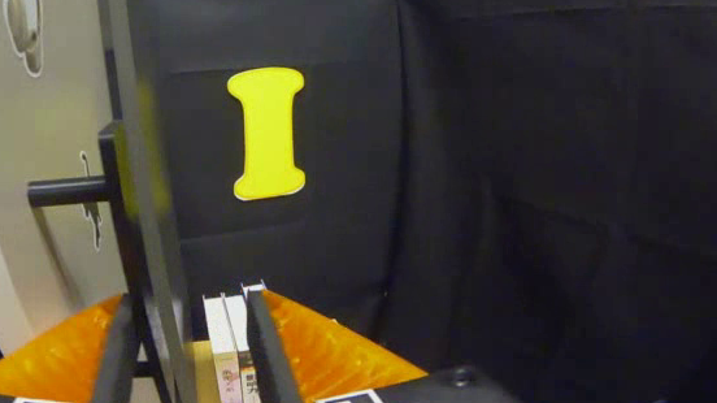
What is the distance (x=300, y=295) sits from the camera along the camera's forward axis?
1.14 metres

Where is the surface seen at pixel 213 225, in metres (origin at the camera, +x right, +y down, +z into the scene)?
(-0.329, 0.068, 0.925)

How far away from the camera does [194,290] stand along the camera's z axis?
0.98 meters

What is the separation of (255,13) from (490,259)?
2.619 ft

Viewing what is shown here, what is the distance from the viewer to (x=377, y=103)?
3.296 ft

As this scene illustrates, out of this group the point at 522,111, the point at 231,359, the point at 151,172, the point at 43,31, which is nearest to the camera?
the point at 43,31

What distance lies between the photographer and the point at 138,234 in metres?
0.12

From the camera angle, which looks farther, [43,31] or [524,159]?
[524,159]

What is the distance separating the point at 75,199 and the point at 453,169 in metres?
0.91

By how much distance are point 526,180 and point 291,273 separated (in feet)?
2.09

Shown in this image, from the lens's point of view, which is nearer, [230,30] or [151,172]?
[151,172]

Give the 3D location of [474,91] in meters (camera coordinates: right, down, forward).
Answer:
(0.259, -0.238, 0.842)

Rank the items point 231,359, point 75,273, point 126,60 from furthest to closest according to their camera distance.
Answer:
point 231,359
point 126,60
point 75,273

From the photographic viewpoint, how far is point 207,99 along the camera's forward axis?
0.79 m

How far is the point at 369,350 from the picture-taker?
11.5 cm

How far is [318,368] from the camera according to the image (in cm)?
10.5

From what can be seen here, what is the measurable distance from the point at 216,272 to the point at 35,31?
0.94 metres

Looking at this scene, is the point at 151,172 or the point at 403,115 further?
the point at 403,115

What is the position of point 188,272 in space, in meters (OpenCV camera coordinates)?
(-0.393, 0.207, 0.948)

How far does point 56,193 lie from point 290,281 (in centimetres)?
102.7

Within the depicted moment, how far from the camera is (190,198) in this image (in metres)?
0.87

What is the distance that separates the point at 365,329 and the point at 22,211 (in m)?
1.31

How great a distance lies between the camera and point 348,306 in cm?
124.2
